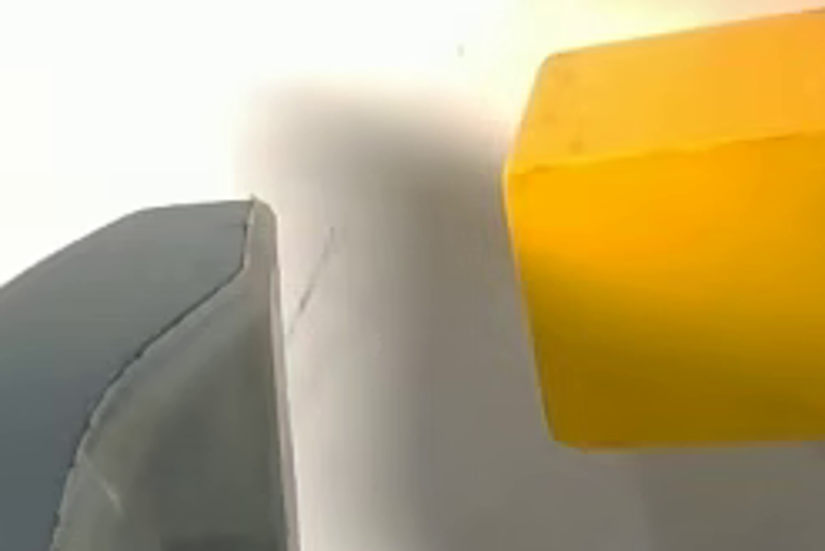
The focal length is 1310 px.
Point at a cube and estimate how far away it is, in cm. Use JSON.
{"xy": [703, 228], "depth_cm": 14.7}
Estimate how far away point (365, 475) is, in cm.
23.0
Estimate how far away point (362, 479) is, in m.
0.230
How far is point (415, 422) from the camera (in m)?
0.221
